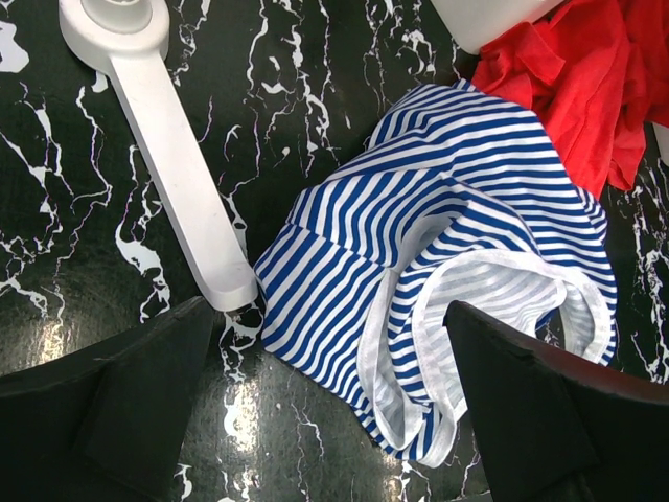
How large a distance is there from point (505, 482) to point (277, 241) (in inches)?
6.61

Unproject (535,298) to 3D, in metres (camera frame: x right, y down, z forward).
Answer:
(0.143, 0.031, 0.290)

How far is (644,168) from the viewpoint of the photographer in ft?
1.578

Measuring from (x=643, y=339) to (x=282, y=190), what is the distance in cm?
41.9

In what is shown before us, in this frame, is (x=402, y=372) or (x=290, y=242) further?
(x=402, y=372)

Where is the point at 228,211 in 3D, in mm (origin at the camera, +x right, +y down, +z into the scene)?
(-71, -29, 270)

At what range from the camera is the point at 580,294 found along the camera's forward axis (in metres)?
0.324

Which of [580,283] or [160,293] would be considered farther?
[580,283]

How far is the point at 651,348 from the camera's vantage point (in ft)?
1.435

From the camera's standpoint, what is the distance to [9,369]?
0.211 metres

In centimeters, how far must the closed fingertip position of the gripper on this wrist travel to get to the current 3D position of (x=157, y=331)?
6.3

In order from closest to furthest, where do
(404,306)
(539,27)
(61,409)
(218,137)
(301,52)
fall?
1. (61,409)
2. (404,306)
3. (218,137)
4. (301,52)
5. (539,27)

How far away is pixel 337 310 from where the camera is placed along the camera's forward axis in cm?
24.4

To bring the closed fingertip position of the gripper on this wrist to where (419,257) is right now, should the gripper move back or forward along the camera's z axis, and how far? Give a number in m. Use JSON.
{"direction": "forward", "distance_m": 0.088}

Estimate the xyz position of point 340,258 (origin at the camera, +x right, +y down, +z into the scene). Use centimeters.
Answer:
(0.2, 0.2, 23.5)

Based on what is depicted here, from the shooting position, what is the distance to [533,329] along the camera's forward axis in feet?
1.084

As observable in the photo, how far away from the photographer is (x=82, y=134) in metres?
0.240

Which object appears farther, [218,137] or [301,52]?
[301,52]

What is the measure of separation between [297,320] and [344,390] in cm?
6.9

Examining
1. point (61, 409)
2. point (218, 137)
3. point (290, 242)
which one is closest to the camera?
point (61, 409)

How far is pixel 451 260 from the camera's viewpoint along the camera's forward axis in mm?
267

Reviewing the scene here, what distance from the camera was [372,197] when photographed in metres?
0.235

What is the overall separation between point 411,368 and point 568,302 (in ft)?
0.541

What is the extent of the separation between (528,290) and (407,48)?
0.229 meters

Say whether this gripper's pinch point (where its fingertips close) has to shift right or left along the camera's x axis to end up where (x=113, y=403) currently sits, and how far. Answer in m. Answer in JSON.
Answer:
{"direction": "left", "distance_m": 0.043}

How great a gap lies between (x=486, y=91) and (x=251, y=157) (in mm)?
218

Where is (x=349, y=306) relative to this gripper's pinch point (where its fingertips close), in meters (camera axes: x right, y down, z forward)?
(0.010, 0.012, 0.097)
